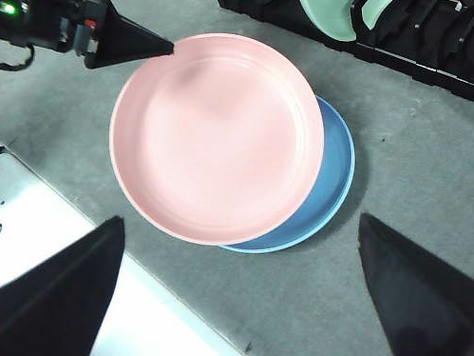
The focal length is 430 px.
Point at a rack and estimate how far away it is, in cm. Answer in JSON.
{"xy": [443, 61], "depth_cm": 46.4}
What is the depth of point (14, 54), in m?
0.73
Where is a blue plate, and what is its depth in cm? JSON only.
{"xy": [337, 170], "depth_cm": 44.0}
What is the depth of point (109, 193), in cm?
52.3
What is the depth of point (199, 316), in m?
0.42
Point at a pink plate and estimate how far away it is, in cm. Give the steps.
Position in the image: (216, 132)
Edges: (129, 198), (305, 81)
Apparent span = sqrt((305 - 129)^2 + (198 - 81)^2) = 211 px
Real span ≈ 19.7 cm
Distance from the camera = focal length * real span / apparent span = 430 * 19.7 / 211 = 40.1 cm
